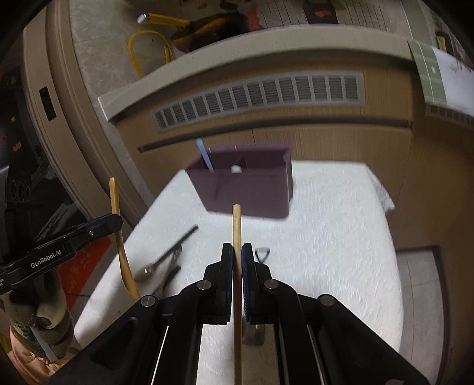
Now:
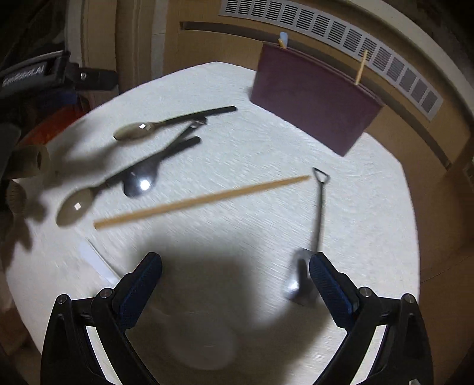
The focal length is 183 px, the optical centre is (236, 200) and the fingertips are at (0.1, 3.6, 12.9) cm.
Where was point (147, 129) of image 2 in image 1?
[150, 271]
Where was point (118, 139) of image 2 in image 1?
[138, 281]
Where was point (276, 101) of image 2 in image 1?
[222, 199]
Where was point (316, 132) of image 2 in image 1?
[256, 212]
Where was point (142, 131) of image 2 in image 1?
[147, 274]
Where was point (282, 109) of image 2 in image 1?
[228, 204]
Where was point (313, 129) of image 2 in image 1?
[254, 210]
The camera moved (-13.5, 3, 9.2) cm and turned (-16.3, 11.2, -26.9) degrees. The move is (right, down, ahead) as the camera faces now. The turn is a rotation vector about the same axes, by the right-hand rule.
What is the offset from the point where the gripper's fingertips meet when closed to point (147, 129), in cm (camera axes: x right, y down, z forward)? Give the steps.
In image 1: (150, 271)
Lens distortion: too large to triangulate
Estimated depth ≈ 17.2 cm
Right of the camera ≈ -9.7 cm
Down from the camera ≈ -7.8 cm
From the fingertips = (right, down, depth) − fingertips = (-9.7, -7.8, 17.2) − (0.1, 3.6, 12.9) = (-9.8, -11.4, 4.3) cm
Between the fingers? no
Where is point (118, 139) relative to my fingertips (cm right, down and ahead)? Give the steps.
In image 1: (138, 281)
Lens distortion: too large to triangulate
Estimated depth ≈ 15.7 cm
Right of the camera ≈ -12.6 cm
Down from the camera ≈ -6.5 cm
From the fingertips = (right, down, depth) − fingertips = (-12.6, -6.5, 15.7) − (0.1, 3.6, 12.9) = (-12.7, -10.1, 2.8) cm
Between the fingers? no
